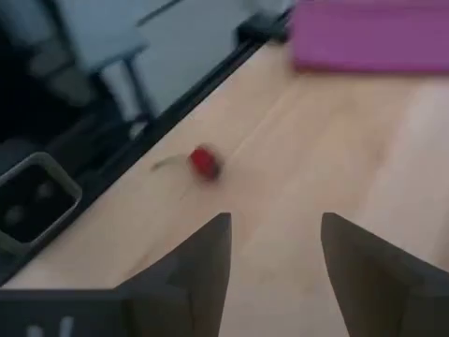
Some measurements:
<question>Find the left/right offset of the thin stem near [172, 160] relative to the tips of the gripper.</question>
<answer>left 0.069 m</answer>
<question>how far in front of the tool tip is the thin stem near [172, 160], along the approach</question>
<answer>0.113 m</answer>
